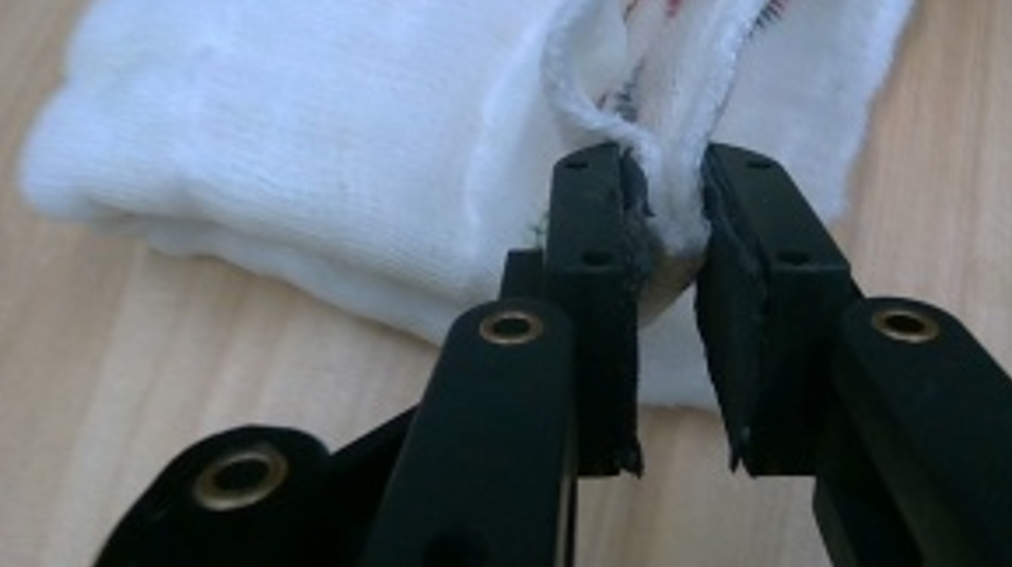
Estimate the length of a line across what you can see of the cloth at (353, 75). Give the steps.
Physical span ≈ 15.4 cm
Edge pixels: (68, 75), (880, 75)
Span in the image = 880 - 68 = 812 px
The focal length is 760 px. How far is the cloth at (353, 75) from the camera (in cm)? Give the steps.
Distance from the camera = focal length * physical span / span in the image = 760 * 15.4 / 812 = 14.4 cm
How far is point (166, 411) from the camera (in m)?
0.141
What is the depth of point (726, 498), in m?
0.130
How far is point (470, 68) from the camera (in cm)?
12.1
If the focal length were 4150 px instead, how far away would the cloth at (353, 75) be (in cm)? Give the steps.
Distance from the camera = focal length * physical span / span in the image = 4150 * 15.4 / 812 = 78.7 cm
